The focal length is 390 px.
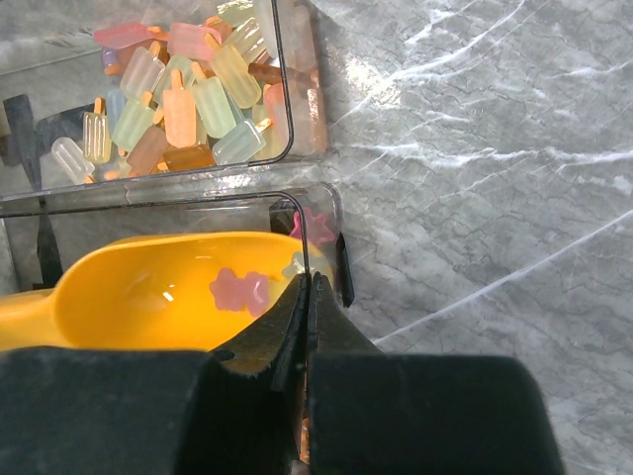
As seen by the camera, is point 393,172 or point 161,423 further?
point 393,172

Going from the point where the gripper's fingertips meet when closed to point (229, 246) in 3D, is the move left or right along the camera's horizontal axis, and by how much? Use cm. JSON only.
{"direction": "left", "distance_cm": 3.6}

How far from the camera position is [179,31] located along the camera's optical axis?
0.608 feet

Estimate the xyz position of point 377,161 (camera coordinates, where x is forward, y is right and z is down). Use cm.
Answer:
(18.5, 2.5, -3.5)

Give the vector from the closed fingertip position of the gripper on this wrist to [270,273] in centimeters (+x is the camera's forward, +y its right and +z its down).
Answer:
(2.5, -1.9, -0.1)

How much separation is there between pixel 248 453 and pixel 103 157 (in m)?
0.216

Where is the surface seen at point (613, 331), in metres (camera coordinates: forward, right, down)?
(0.173, 0.130, 0.043)

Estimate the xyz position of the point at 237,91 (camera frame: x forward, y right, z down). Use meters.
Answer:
(0.179, -0.040, -0.066)

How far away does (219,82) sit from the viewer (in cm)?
18.0

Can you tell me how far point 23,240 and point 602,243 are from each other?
1.072 feet

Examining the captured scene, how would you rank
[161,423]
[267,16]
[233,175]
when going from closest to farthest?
[161,423]
[267,16]
[233,175]

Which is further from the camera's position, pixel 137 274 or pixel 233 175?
pixel 233 175

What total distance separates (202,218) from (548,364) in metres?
0.190

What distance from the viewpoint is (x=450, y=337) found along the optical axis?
0.631 ft

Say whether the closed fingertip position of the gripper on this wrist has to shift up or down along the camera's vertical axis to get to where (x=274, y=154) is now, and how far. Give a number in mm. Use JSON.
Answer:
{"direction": "up", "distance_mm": 57}

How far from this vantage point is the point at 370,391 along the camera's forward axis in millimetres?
32

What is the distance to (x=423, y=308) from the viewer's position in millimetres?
193

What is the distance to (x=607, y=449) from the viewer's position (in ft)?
0.602

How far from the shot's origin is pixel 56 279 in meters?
0.249

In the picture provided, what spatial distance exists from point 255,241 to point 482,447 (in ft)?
0.465

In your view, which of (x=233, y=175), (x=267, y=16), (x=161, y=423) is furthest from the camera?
(x=233, y=175)

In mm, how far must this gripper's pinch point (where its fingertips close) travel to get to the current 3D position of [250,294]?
44

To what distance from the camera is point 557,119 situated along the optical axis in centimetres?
16.3

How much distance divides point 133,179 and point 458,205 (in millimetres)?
165

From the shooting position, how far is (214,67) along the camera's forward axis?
0.180m

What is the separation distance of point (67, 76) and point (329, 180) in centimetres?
16.3
